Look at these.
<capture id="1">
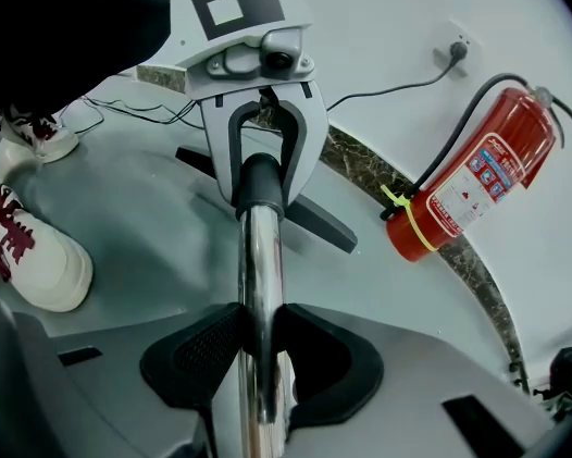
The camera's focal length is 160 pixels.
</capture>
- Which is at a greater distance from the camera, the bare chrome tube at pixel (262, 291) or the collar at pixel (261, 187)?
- the collar
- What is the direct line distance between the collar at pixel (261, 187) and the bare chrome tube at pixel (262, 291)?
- 8.0 cm
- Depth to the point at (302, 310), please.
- 9.7 cm
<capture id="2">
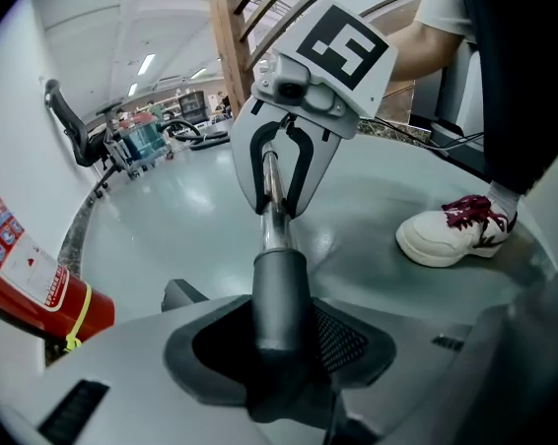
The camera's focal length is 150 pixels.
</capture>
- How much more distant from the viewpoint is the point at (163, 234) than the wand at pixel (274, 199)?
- 16.7 cm
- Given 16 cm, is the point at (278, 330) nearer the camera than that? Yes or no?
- yes
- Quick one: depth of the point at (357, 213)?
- 29.8 cm
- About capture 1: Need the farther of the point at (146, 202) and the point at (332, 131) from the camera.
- the point at (332, 131)
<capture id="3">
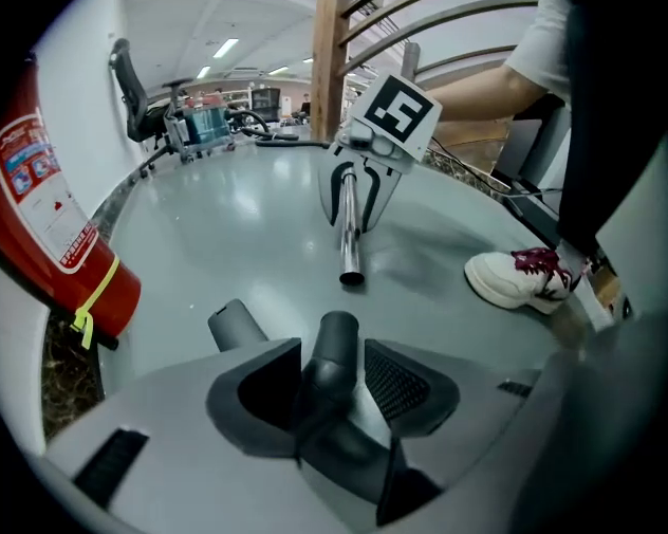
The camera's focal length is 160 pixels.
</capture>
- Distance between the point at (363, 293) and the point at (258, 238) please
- 20.3 cm
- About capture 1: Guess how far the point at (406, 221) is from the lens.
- 34.3 cm
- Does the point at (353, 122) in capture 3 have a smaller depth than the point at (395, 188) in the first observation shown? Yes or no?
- yes
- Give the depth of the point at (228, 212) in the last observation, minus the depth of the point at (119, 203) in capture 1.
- 13.6 cm
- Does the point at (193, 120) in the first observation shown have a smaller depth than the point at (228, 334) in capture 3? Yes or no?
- no
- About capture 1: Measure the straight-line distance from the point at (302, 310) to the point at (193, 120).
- 53.0 cm
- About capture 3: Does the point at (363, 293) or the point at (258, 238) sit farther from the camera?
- the point at (258, 238)
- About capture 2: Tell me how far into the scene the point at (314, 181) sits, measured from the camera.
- 14.8 cm
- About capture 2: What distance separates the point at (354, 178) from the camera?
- 40.1 cm
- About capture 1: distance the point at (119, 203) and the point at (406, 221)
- 57.2 cm
